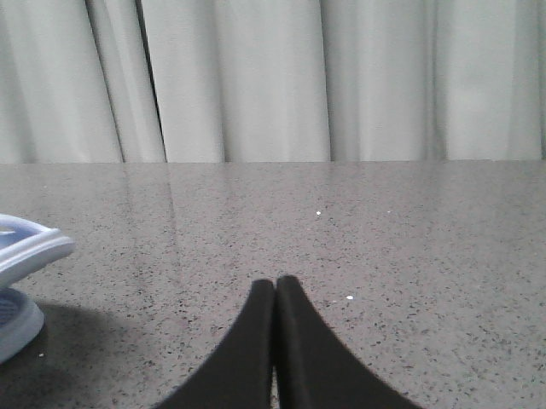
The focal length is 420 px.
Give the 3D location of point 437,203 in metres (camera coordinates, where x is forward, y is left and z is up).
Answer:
(0.455, -0.175, -0.008)

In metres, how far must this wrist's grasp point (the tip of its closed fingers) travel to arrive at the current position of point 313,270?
0.22

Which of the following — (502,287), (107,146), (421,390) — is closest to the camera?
(421,390)

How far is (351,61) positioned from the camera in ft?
1.97

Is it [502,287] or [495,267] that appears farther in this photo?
[495,267]

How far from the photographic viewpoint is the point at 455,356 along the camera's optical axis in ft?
0.78

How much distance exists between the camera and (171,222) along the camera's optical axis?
1.445 feet

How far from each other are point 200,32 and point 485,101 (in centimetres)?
41.3

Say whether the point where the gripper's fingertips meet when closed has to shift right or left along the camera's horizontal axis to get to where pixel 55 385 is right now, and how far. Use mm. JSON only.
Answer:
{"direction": "left", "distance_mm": 122}

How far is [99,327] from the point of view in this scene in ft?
0.91

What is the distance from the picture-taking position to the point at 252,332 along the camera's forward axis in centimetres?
8.4

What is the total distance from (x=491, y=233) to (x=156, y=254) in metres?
0.30

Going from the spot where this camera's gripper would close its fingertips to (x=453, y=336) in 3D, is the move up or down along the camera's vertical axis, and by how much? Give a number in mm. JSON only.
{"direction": "down", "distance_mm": 53}

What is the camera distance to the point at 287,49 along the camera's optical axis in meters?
0.59

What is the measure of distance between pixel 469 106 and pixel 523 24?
117mm

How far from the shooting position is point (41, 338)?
27.1 cm

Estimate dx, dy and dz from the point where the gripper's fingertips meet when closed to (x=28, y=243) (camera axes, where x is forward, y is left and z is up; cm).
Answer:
(7.3, 11.2, 1.0)

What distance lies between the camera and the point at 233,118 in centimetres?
66.3

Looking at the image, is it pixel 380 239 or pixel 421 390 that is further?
pixel 380 239

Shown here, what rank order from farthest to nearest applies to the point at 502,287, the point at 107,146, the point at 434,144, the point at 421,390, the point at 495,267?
1. the point at 107,146
2. the point at 434,144
3. the point at 495,267
4. the point at 502,287
5. the point at 421,390

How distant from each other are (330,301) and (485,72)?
44.2 centimetres

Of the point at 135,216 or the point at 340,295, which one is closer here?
the point at 340,295

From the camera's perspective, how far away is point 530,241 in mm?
362

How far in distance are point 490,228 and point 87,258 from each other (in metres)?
0.37

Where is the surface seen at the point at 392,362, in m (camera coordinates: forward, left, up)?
(0.235, -0.065, -0.093)

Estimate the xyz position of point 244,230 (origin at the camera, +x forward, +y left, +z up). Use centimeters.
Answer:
(41.3, 3.2, -3.5)

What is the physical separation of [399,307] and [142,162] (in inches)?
20.53
